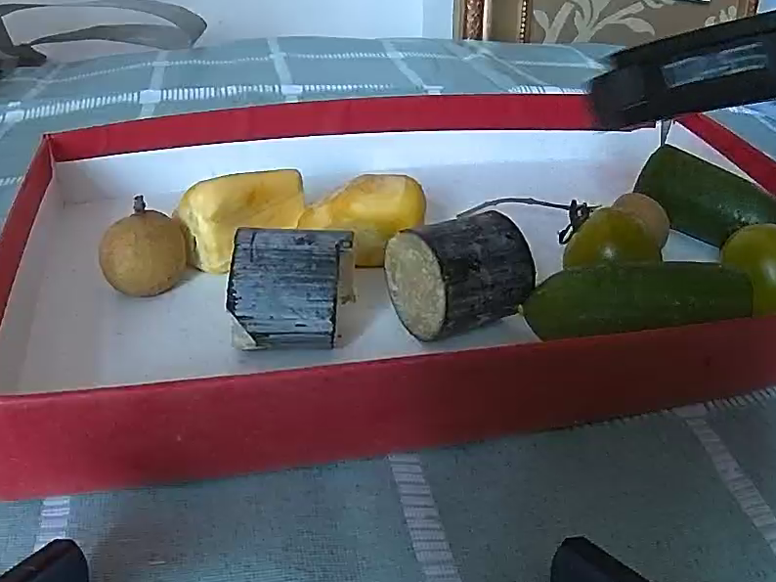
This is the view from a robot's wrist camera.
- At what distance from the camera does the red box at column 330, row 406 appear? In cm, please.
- Approximately 17.0 centimetres.
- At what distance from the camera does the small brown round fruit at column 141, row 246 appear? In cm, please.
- Approximately 22.9 centimetres.
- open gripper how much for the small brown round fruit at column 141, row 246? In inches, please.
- Approximately 1.2 inches.
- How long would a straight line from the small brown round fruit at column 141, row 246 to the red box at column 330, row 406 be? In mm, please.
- About 98 millimetres, straight-line.
